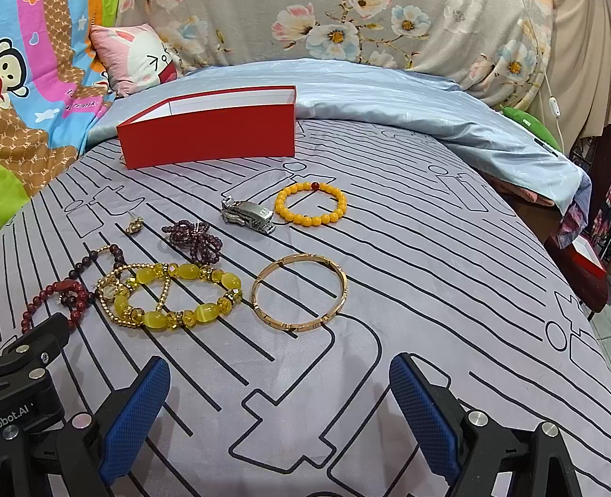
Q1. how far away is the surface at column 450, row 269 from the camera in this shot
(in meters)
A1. 0.190 m

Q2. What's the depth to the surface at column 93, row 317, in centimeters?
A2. 14.8 cm

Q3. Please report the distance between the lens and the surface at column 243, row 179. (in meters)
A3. 0.285 m

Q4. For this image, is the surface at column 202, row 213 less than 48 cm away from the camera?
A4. yep

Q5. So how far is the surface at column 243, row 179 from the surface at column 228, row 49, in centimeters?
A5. 110.0 cm

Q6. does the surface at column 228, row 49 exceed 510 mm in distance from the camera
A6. yep

